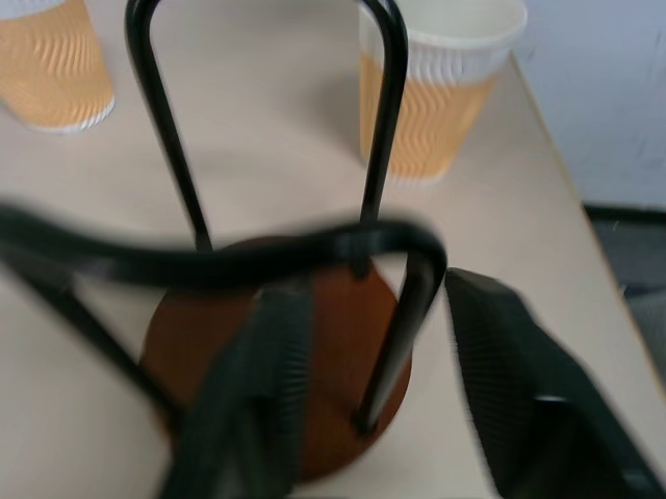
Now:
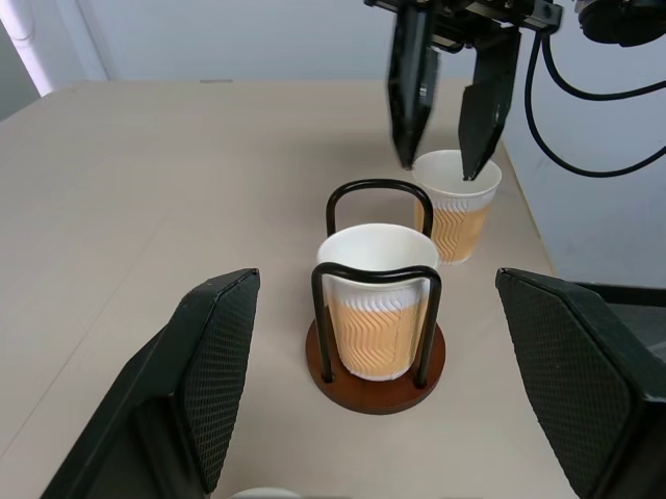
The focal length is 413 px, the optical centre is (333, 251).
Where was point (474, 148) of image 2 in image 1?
out of view
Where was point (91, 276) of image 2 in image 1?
out of view
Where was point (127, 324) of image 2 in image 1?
out of view
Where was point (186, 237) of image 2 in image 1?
out of view
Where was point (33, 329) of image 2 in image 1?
out of view
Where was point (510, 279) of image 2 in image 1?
on the gripper
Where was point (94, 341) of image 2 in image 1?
out of view
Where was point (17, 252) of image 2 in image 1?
out of view
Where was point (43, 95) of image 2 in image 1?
out of view
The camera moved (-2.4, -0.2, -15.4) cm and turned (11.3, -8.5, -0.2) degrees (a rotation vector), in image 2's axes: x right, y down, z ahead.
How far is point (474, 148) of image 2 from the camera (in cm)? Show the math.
Same point in image 1: out of view, so can't triangulate
Depth by eye ≈ 22.2 cm
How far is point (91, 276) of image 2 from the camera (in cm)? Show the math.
Same point in image 1: out of view, so can't triangulate
Depth by eye ≈ 38.7 cm
